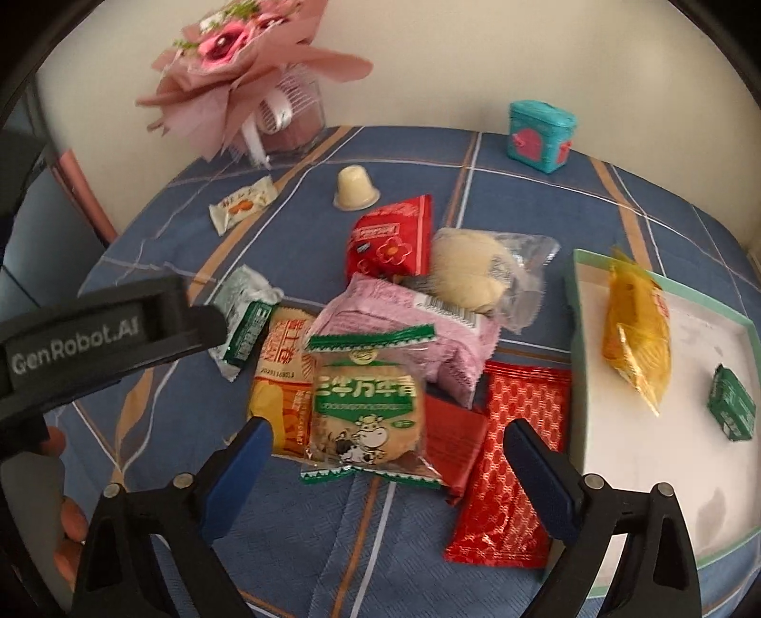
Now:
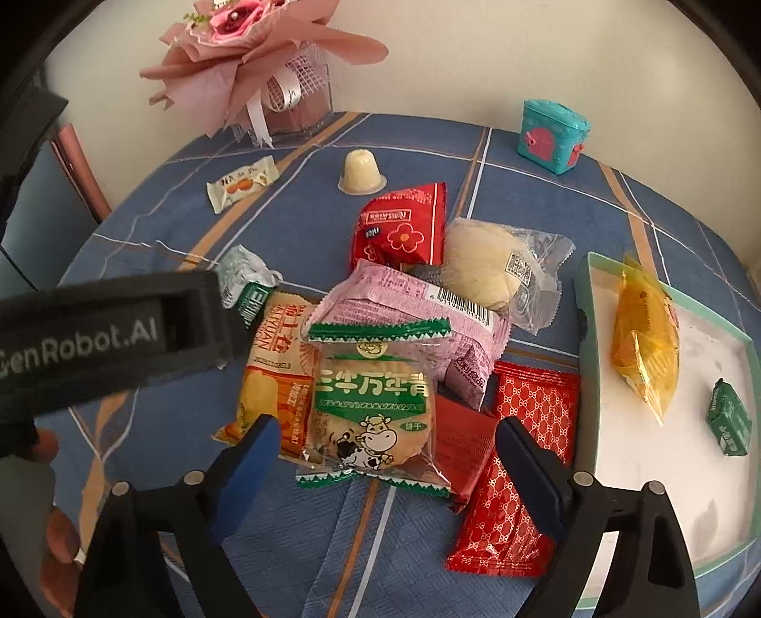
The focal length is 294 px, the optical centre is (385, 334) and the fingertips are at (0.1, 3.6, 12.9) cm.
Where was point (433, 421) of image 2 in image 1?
[423, 418]
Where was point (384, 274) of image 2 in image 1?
[374, 286]
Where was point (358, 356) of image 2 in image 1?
[351, 362]
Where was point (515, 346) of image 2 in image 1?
[505, 346]
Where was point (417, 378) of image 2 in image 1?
[405, 380]
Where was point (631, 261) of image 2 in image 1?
[620, 254]
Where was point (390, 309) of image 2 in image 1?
[380, 319]
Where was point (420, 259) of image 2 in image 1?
[407, 270]
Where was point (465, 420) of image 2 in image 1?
[455, 418]
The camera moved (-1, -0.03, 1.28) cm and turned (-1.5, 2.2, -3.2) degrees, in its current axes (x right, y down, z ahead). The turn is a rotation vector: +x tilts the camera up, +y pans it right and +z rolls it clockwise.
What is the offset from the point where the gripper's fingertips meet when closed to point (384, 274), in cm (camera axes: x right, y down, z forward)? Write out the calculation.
In image 1: (374, 286)
Lens distortion: small
With the camera's turn undone = (374, 286) rotated by (1.5, -2.2, 3.2) degrees = (366, 277)
Shift in x = 366 - 384 = -18 px
Pixels from centre = 366 - 385 = -19 px
Depth = (focal length × move right - pixels from centre × move ahead) / shift = (294 × (-1) - (-19) × 1.28) / (-18) = (-294 - (-24.32)) / (-18) = -269.68 / (-18) = 15.0 cm
Right of the camera = (x - centre x) × depth / focal length = (384 - 385) × 15.0 / 294 = -0.1 cm
Down from the camera = (y - centre y) × depth / focal length = (274 - 334) × 15.0 / 294 = -3.1 cm
From the fingertips = (right, down, depth) - fingertips = (-0.1, -3.1, 15.0) - (0.1, 3.6, 12.9) = (-0.2, -6.7, 2.1) cm
Is that point where the fingertips would close? no
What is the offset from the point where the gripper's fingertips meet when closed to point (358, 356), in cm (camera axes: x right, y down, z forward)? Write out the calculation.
In image 1: (351, 362)
Lens distortion: small
With the camera's turn undone = (351, 362) rotated by (1.5, -2.2, 3.2) degrees = (338, 352)
Shift in x = 338 - 358 = -20 px
Pixels from centre = 338 - 385 = -47 px
Depth = (focal length × move right - pixels from centre × move ahead) / shift = (294 × (-1) - (-47) × 1.28) / (-20) = (-294 - (-60.16)) / (-20) = -233.84 / (-20) = 11.7 cm
Right of the camera = (x - centre x) × depth / focal length = (358 - 385) × 11.7 / 294 = -1.1 cm
Down from the camera = (y - centre y) × depth / focal length = (356 - 334) × 11.7 / 294 = 0.9 cm
From the fingertips = (right, down, depth) - fingertips = (-1.1, 0.9, 11.7) - (0.1, 3.6, 12.9) = (-1.2, -2.7, -1.2) cm
Is that point where the fingertips would close? no
